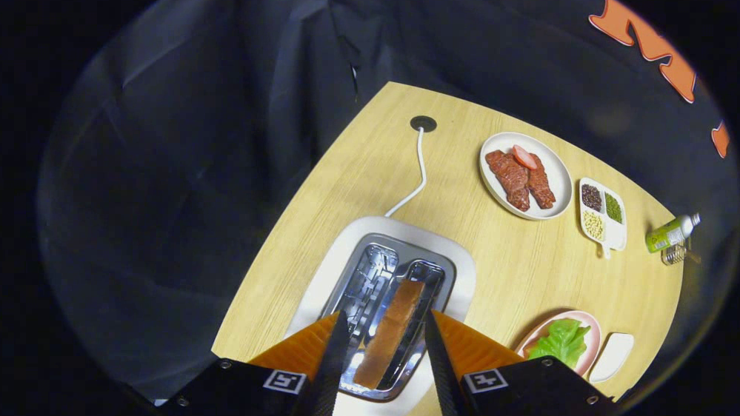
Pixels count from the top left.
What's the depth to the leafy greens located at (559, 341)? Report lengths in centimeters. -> 22.7
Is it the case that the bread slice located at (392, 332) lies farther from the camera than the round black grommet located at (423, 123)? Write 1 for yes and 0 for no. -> 0
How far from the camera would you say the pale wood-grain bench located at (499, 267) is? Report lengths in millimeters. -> 331
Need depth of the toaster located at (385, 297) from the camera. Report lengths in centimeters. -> 17.9
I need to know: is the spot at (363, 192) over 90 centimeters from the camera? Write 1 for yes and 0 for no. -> 0
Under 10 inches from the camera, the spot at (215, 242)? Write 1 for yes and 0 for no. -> 0
